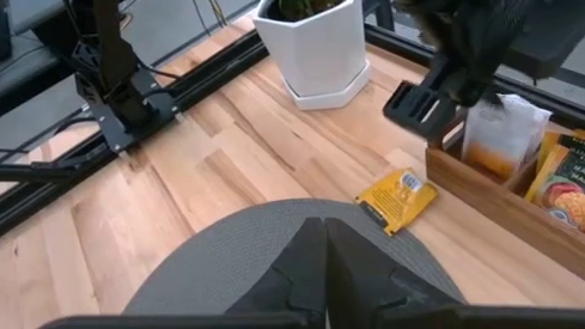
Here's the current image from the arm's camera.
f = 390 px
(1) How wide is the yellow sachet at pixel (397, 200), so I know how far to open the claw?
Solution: Somewhere near 6 centimetres.
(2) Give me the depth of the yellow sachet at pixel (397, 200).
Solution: Around 41 centimetres.
